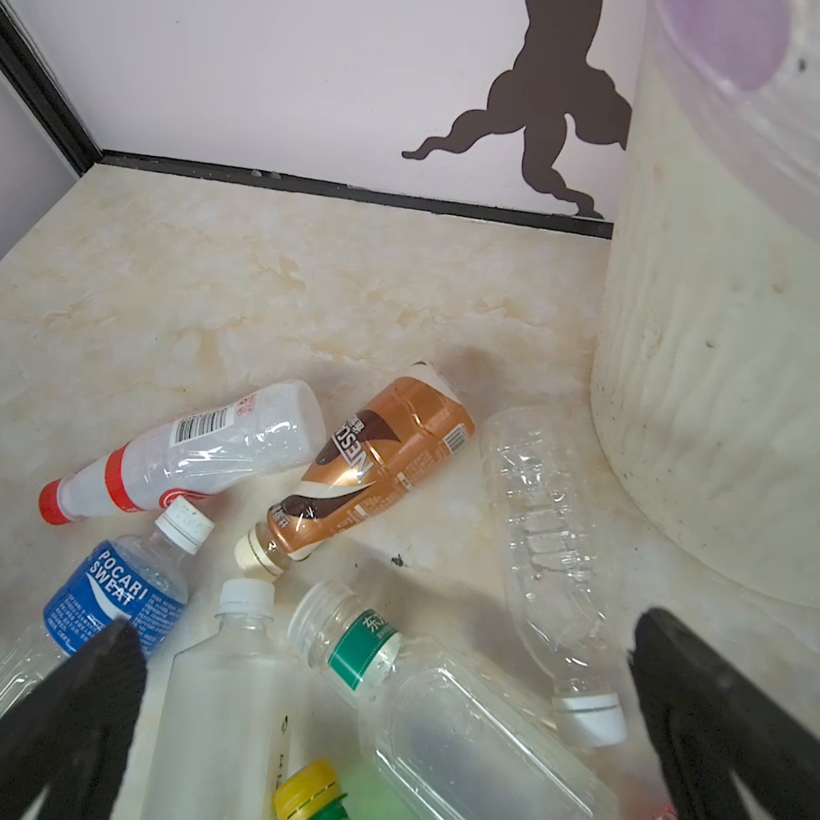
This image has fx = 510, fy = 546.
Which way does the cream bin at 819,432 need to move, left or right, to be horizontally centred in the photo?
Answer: Left.
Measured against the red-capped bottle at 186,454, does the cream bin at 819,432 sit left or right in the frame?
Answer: Right.
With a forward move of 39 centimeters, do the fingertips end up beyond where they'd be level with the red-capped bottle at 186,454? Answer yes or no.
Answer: Yes.
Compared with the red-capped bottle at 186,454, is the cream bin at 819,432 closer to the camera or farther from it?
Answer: Closer.
